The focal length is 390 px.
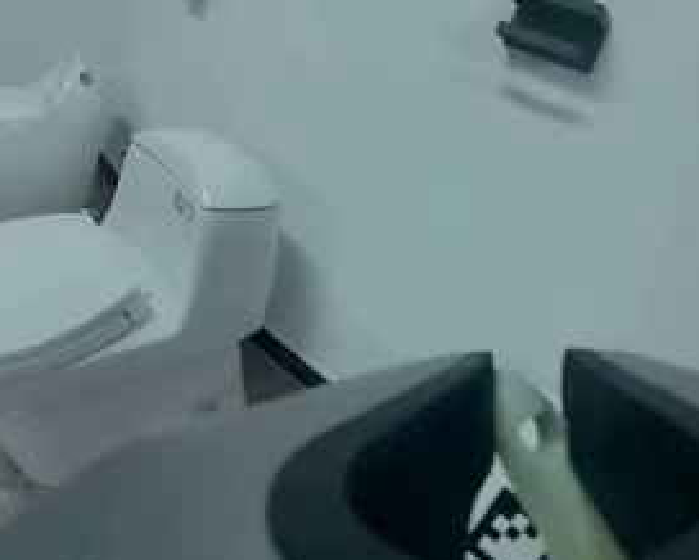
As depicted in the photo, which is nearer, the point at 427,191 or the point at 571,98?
the point at 571,98

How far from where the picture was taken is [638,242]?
50.8 centimetres

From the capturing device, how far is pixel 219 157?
811 mm

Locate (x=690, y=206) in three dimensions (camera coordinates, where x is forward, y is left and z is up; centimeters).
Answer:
(43.2, -51.1, 8.4)

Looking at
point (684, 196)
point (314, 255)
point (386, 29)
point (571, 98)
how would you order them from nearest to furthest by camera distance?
point (684, 196), point (571, 98), point (386, 29), point (314, 255)

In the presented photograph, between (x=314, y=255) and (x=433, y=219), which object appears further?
(x=314, y=255)

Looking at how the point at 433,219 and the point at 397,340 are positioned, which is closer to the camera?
the point at 433,219

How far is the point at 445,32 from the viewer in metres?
0.616

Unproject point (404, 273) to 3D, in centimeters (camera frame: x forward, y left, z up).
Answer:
(85.4, -11.5, 1.2)

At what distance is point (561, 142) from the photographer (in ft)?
1.775

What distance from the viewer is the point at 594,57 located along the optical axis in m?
0.448

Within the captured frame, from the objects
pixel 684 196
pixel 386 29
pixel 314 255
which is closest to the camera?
pixel 684 196

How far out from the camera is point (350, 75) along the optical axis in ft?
2.614

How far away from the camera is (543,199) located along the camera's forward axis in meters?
0.596

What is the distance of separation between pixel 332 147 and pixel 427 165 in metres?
0.261

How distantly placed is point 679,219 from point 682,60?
0.265 meters

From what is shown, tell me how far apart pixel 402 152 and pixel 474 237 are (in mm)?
230

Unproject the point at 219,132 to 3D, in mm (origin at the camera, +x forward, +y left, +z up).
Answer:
(1193, 416, 422)

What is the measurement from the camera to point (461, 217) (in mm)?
717

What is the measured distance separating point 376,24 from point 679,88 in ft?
2.042

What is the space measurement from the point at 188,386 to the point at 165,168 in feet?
1.575

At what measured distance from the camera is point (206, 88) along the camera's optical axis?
1197 millimetres

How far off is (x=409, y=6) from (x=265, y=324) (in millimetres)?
983
